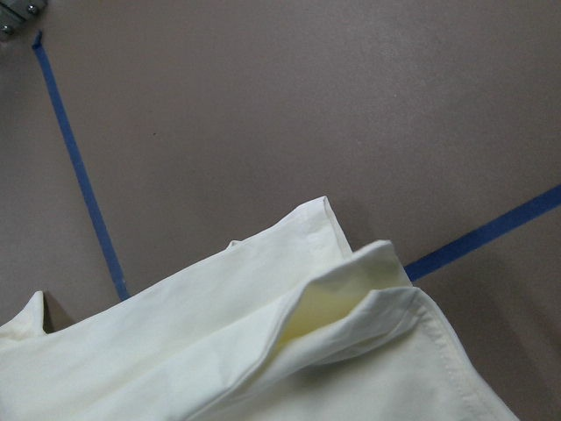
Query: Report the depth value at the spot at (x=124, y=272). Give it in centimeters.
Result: 30.6 cm.
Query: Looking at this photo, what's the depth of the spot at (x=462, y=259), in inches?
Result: 9.1 in.
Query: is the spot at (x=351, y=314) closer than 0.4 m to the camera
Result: Yes.
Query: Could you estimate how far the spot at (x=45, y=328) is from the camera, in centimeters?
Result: 31.9 cm.
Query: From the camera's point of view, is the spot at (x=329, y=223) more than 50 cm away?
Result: No.
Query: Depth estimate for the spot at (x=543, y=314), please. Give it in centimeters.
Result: 21.5 cm.
